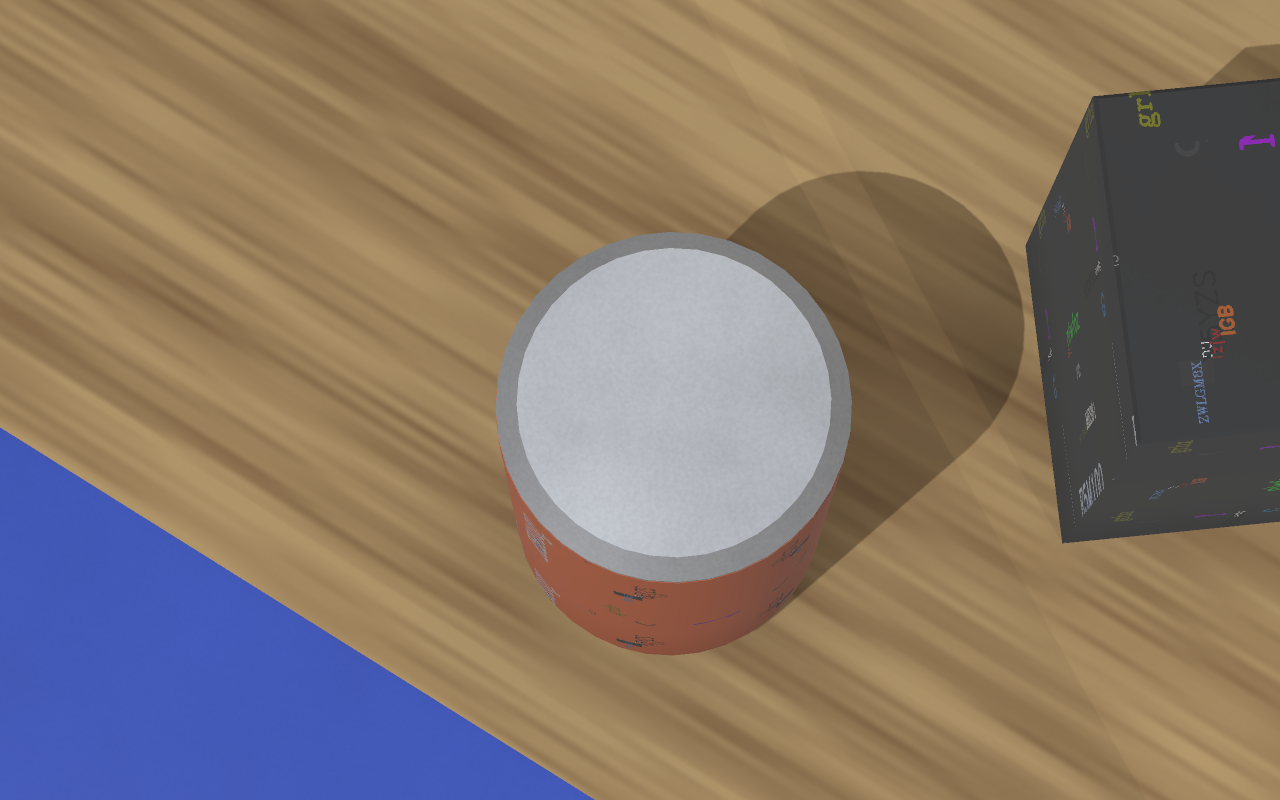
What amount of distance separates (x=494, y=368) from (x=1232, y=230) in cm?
18.8

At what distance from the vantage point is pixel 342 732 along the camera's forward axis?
788mm

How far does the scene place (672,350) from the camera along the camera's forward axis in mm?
678

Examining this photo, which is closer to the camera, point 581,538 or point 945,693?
point 581,538

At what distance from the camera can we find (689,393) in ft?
2.220

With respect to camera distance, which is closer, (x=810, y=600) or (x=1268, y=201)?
(x=1268, y=201)

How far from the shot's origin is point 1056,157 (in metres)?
0.811

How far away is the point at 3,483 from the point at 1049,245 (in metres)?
0.231

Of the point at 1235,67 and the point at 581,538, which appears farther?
the point at 1235,67

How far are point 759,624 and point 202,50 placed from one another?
0.178 m

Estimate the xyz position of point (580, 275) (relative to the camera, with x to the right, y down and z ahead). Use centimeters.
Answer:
(-1.1, -2.3, 68.1)

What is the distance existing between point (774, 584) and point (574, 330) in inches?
3.16

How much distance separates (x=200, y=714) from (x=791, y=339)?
0.182 meters

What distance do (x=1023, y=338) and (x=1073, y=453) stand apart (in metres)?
0.049

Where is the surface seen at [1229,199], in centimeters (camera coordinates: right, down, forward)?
(10.9, -3.7, 68.1)

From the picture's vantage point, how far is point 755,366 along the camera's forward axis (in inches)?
26.68

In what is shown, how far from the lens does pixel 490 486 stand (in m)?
0.797

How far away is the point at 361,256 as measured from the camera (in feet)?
2.647

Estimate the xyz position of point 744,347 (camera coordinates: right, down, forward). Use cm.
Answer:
(1.9, -1.0, 67.8)

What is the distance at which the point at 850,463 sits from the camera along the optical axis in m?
0.798

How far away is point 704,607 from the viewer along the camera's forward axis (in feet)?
2.339
